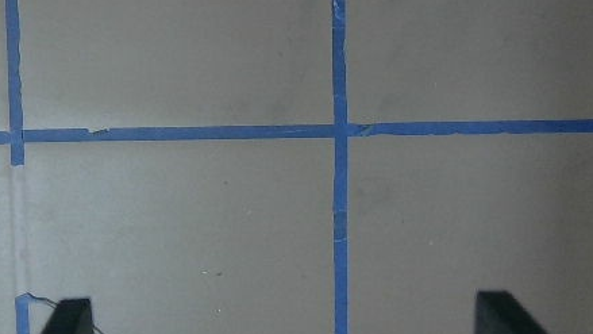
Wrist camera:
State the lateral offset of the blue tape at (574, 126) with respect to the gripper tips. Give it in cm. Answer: 24.1 cm to the right
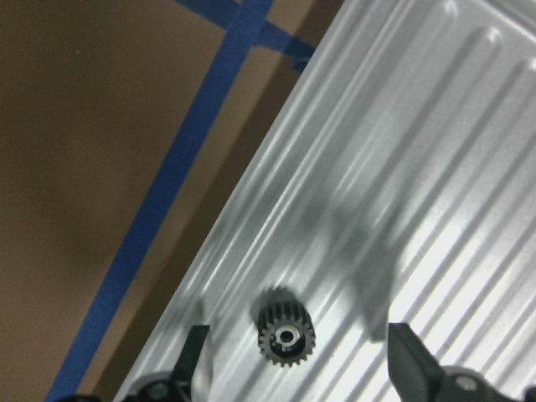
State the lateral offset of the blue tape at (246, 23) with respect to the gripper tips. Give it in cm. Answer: 2.0 cm to the left
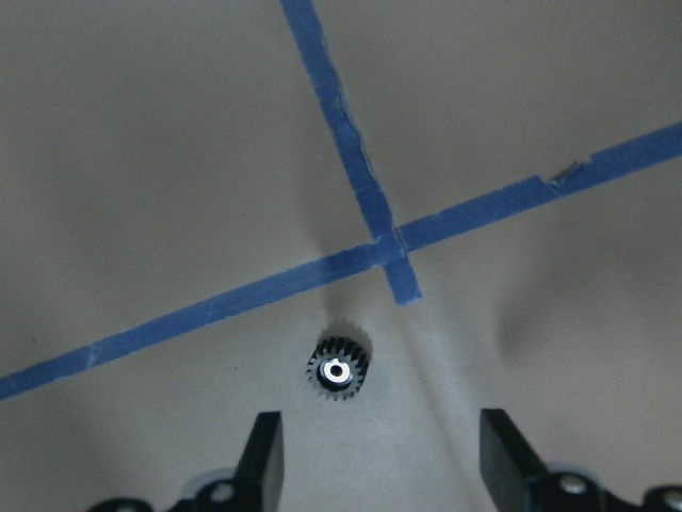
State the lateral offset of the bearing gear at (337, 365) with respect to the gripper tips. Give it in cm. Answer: 1.4 cm to the left
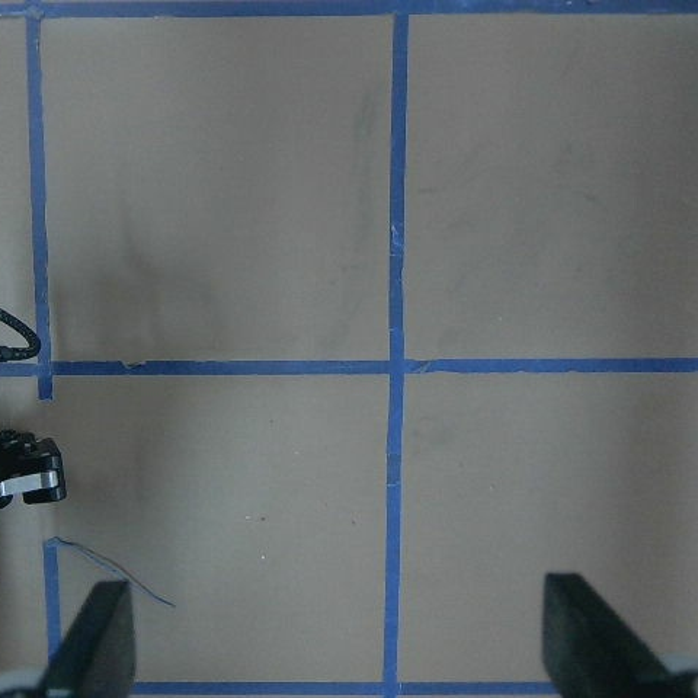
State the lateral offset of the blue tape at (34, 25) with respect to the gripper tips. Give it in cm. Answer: 17.9 cm to the left
